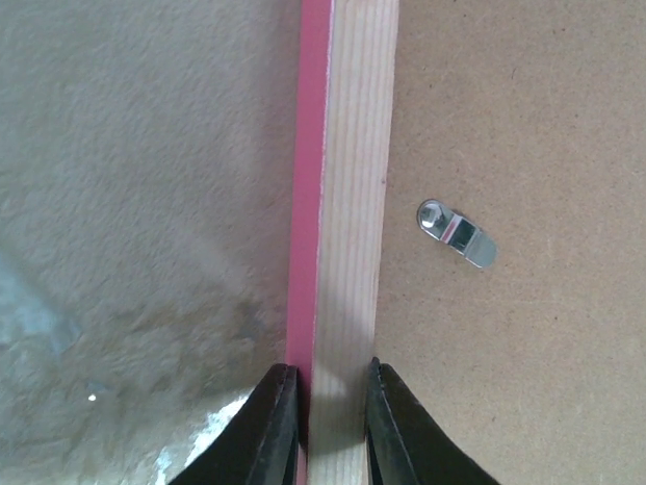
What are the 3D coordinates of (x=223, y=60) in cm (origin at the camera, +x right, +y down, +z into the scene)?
(-2.1, -3.8, 8.6)

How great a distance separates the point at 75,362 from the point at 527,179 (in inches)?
4.82

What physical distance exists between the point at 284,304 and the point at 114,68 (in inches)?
2.44

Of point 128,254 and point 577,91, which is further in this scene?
point 577,91

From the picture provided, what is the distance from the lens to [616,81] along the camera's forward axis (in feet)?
0.40

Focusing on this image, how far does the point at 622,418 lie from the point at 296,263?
14.3cm

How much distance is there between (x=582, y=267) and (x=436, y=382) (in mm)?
61

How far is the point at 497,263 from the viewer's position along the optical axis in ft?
0.38

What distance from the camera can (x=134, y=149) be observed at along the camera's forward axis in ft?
0.27

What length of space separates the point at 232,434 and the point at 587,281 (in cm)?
12.2

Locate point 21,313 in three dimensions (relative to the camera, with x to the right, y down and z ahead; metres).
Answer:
(-0.060, 0.014, 0.080)

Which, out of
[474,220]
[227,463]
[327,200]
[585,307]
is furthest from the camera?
[585,307]

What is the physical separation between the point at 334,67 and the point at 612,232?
0.369 feet

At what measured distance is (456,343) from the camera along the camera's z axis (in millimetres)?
114

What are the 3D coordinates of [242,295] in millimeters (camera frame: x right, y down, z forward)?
(-19, 12, 96)

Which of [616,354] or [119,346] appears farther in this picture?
[616,354]

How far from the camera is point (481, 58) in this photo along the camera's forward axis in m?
0.10

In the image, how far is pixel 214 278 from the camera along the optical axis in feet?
0.30

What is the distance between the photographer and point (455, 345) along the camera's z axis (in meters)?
0.11

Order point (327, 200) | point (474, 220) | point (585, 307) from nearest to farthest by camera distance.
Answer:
point (327, 200), point (474, 220), point (585, 307)

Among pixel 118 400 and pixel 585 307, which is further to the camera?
pixel 585 307

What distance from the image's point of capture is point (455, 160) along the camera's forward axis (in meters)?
0.10

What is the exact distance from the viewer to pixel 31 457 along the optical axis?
0.09 metres
